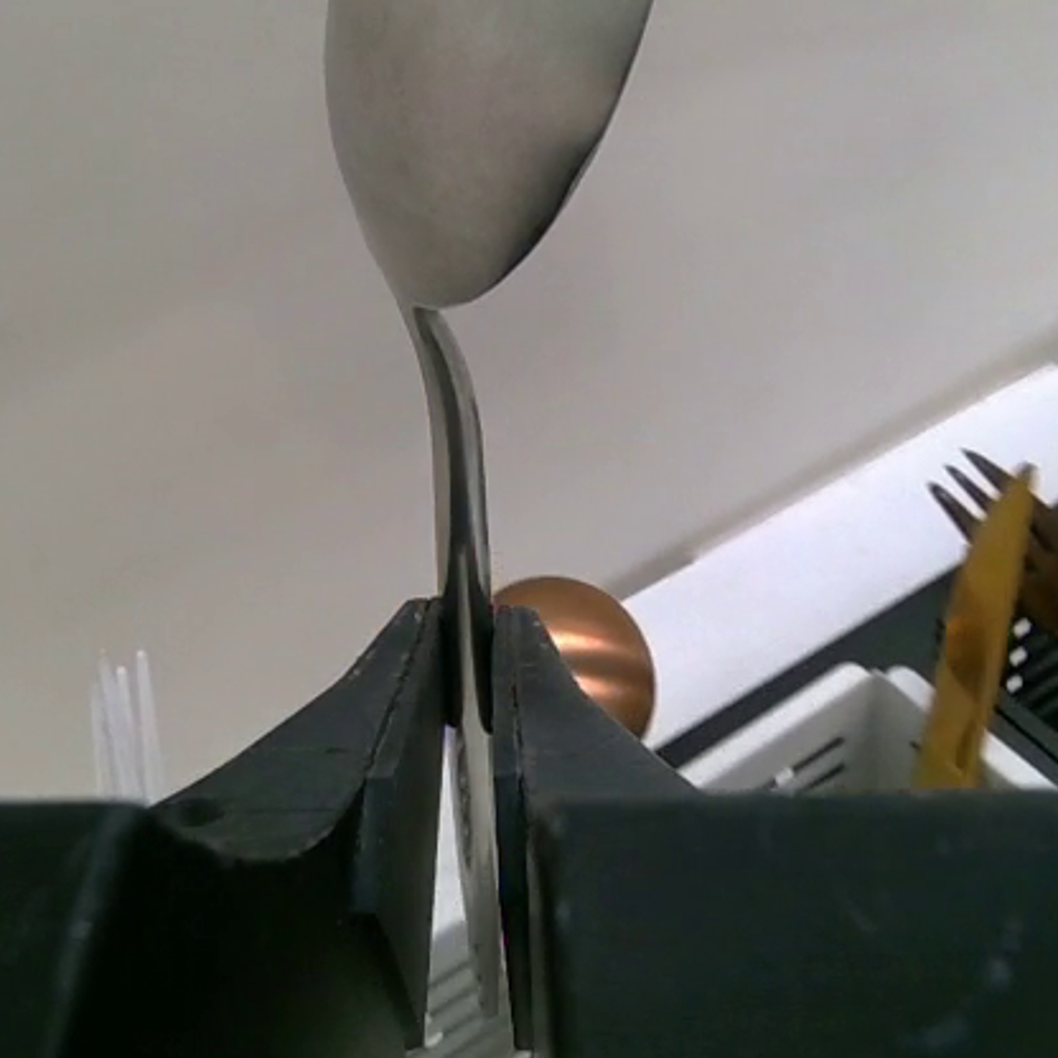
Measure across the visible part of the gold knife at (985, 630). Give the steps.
True size ≈ 1.5 cm
Endpoints: (944, 622), (1009, 635)
Size in the image = √((1009 − 944)² + (635 − 622)²) = 66 px
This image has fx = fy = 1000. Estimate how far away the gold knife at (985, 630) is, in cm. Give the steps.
Distance from the camera = focal length × true size ÷ size in the image = 1000 × 1.5 ÷ 66 = 22.7 cm
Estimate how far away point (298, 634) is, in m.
0.404
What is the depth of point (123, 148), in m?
0.278
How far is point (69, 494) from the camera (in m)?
0.328
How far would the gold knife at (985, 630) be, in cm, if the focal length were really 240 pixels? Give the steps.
Distance from the camera = focal length × true size ÷ size in the image = 240 × 1.5 ÷ 66 = 5.5 cm
